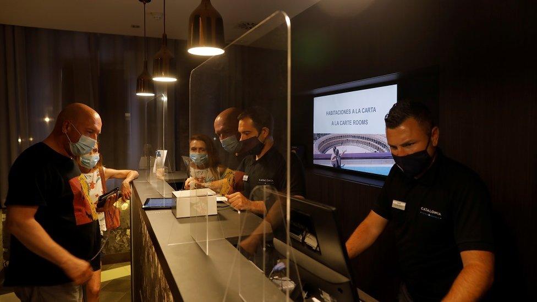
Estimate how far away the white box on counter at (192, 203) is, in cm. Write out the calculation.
Opposite edges: (172, 205), (217, 201)
Physical span ≈ 23.3 cm
Span in the image = √((217 − 172)² + (205 − 201)²) = 45 px
Focal length ≈ 350 px
Depth = focal length × physical span ÷ span in the image = 350 × 23.3 ÷ 45 = 181.2 cm
